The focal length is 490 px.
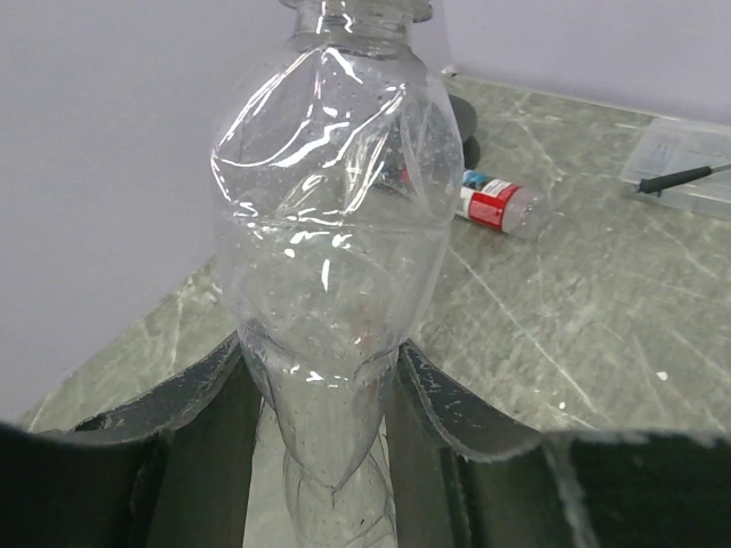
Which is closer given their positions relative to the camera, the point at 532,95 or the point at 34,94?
the point at 34,94

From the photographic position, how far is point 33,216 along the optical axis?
0.611 m

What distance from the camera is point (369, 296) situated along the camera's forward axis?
8.9 cm

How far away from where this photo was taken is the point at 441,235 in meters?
0.095

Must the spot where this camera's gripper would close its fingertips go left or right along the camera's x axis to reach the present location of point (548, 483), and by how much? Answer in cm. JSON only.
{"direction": "right", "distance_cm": 2.6}

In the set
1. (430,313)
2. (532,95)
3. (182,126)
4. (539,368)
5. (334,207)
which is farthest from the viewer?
(532,95)

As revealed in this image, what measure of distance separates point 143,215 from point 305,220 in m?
0.710

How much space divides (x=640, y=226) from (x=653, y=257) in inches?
2.19

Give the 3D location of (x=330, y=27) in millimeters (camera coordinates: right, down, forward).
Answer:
(-6, -45, 89)

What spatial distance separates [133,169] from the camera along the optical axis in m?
0.680

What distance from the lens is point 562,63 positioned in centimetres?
90.0

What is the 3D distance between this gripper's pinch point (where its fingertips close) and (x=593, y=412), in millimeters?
453

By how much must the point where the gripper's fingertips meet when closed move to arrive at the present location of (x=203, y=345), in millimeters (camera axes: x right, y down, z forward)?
(-220, 84, 547)

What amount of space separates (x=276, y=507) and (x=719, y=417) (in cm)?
44.9

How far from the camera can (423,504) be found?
7.5cm

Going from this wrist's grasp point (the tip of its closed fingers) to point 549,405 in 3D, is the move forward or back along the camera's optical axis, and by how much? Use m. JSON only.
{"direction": "forward", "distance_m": 0.376}

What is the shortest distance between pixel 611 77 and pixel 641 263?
0.411 metres

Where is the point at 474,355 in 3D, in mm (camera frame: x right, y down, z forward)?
(128, 96, 585)

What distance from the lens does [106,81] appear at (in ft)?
2.012

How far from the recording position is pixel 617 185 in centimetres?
71.0

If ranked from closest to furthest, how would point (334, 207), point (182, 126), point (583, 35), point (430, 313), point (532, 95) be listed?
point (334, 207) → point (430, 313) → point (182, 126) → point (583, 35) → point (532, 95)

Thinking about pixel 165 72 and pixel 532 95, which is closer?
pixel 165 72

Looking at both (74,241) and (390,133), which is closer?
(390,133)

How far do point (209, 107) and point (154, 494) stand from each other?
0.749m

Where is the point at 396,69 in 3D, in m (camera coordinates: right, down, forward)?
(0.005, -0.036, 0.087)

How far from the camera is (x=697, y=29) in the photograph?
2.375 feet

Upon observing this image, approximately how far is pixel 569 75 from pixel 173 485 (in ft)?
3.312
